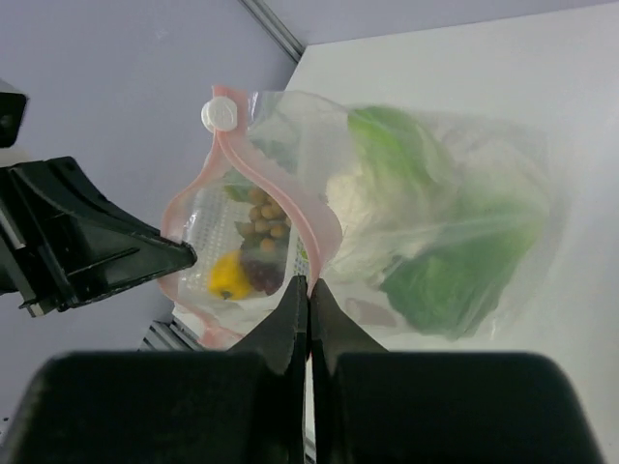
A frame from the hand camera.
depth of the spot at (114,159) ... 70.9cm
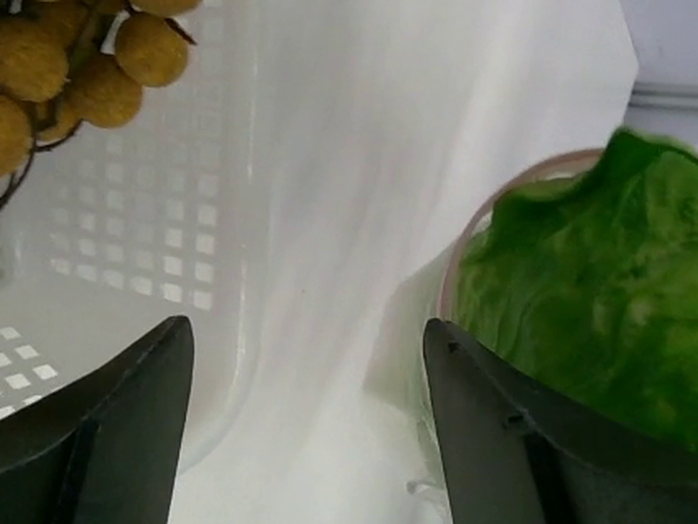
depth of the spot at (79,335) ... 24.2cm
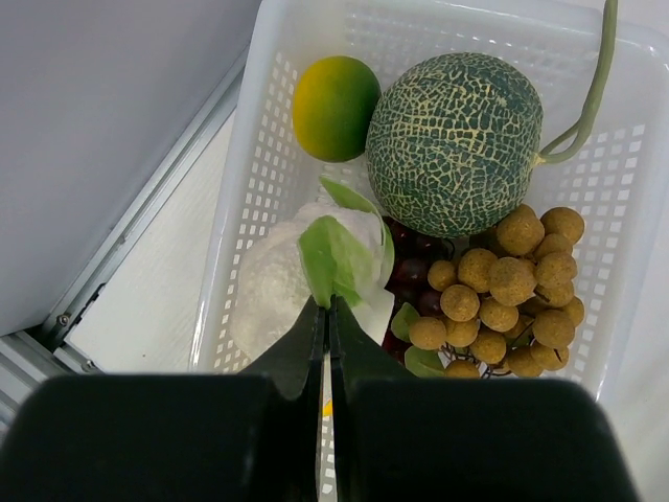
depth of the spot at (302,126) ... 28.5cm
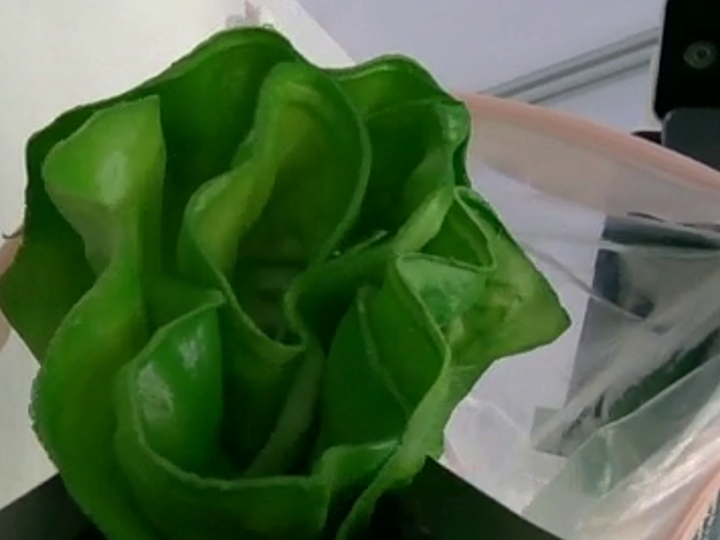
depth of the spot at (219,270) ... 9.5cm
